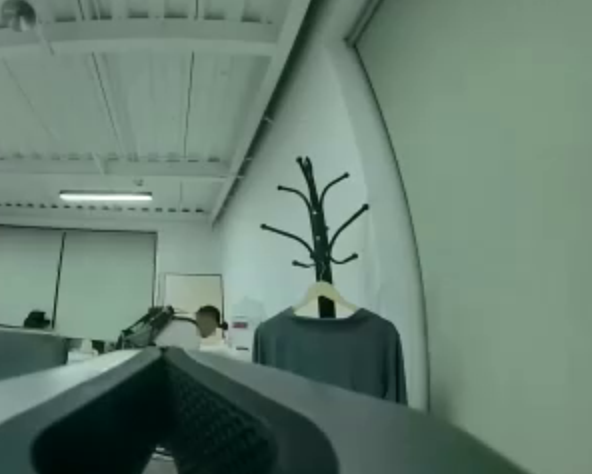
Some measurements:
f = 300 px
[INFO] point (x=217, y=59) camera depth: 1.942 metres.
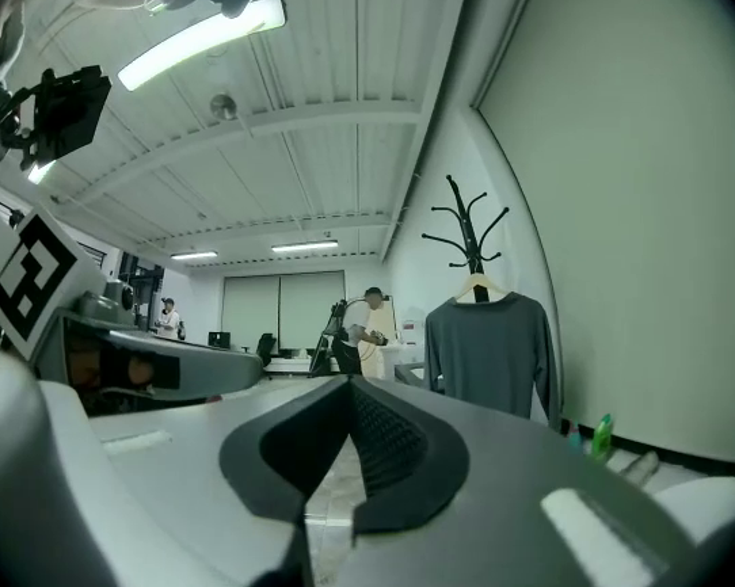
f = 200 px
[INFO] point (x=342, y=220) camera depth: 3.232 metres.
